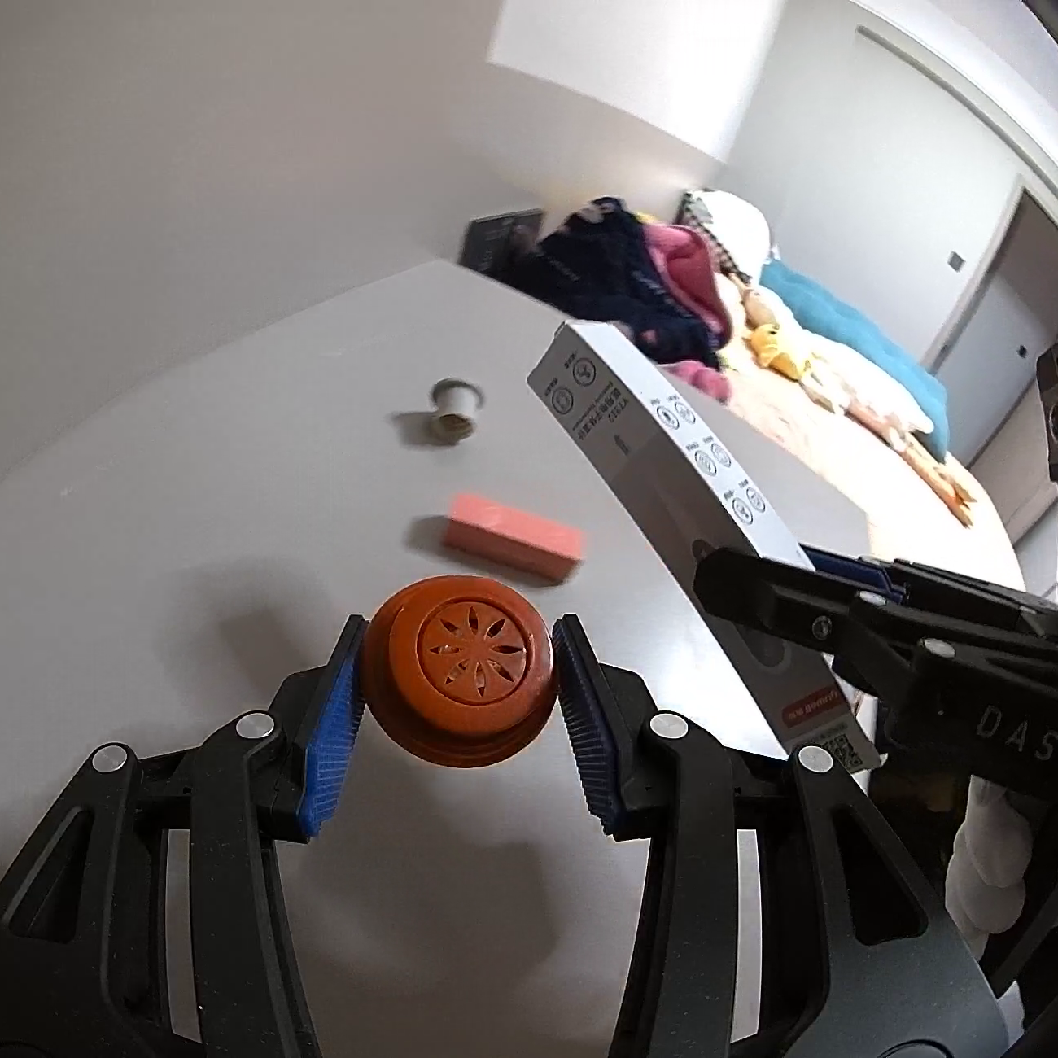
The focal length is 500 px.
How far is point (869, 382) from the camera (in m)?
1.161
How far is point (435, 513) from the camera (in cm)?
25.1
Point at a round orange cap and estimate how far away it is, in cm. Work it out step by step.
Position in the image: (456, 666)
Endpoints: (360, 678), (553, 665)
Span in pixels = √((553 - 360)² + (678 - 665)²) = 193 px
True span ≈ 3.9 cm
Depth = focal length · true span / span in pixels = 500 · 3.9 / 193 = 10.1 cm
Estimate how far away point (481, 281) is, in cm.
44.6
